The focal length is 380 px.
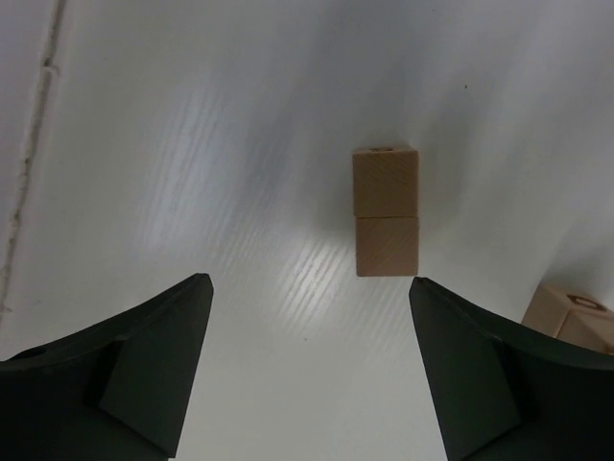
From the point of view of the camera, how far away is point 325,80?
18.8cm

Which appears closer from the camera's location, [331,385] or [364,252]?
[364,252]

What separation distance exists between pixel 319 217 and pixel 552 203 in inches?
4.75

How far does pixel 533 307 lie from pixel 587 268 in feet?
0.114

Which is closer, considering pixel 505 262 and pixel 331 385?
pixel 505 262

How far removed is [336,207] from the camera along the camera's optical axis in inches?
8.10

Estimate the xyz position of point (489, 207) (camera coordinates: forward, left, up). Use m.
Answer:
(0.197, -0.092, 0.014)

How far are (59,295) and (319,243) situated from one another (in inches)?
6.81

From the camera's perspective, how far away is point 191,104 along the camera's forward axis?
197mm

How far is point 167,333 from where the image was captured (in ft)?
0.357

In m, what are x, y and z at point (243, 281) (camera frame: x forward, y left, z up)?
(0.225, 0.042, -0.028)

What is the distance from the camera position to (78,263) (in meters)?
0.233

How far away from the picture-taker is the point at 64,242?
22.9 centimetres

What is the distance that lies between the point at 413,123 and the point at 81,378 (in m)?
0.173

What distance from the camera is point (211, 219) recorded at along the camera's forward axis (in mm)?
215

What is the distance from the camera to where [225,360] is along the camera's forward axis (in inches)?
9.54

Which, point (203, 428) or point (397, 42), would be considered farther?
point (203, 428)
